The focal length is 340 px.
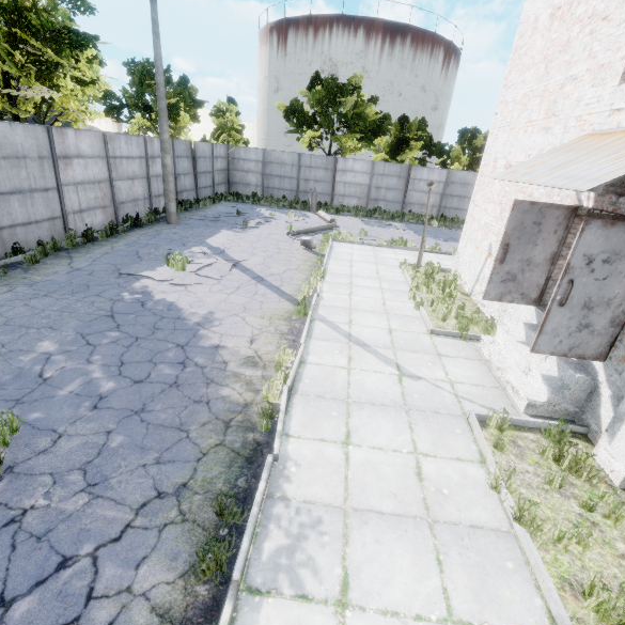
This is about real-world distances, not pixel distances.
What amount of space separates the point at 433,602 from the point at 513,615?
0.76 metres

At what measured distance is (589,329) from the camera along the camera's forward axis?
5.23 m

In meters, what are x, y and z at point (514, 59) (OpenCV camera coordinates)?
(6.13, -7.68, 10.26)

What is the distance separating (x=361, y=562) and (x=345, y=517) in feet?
1.63

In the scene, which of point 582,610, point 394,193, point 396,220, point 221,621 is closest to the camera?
point 221,621

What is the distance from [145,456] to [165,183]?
14.7 metres

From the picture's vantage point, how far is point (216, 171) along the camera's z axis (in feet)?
84.4

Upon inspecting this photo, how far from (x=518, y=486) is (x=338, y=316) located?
18.1 feet

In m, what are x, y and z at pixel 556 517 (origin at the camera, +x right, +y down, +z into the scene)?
(3.04, 2.55, 4.16)

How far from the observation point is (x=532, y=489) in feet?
14.8

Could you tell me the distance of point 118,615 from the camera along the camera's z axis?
9.84 feet

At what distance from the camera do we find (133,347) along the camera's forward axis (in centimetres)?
681

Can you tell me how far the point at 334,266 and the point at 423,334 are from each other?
5.46m

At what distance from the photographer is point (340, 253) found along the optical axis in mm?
14780

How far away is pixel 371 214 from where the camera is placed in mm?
24568

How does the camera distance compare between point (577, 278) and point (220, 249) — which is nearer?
point (577, 278)

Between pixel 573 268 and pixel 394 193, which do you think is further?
pixel 394 193

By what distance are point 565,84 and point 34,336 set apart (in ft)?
40.6

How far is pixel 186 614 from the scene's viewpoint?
3.04 metres

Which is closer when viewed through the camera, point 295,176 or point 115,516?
point 115,516

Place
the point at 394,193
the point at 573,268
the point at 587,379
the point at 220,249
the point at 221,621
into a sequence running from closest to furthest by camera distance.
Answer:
the point at 221,621 → the point at 573,268 → the point at 587,379 → the point at 220,249 → the point at 394,193

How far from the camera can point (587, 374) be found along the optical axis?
18.4 ft

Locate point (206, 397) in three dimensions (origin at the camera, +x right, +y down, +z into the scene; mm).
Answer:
(-1728, 1399, 5650)
